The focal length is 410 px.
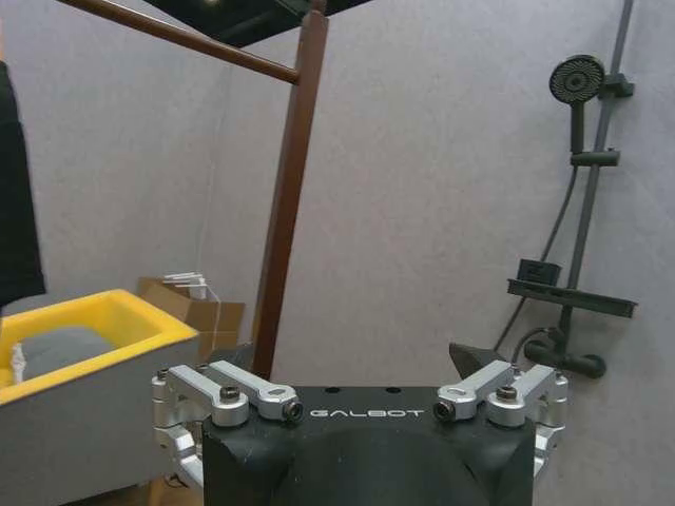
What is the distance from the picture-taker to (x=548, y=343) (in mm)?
1090
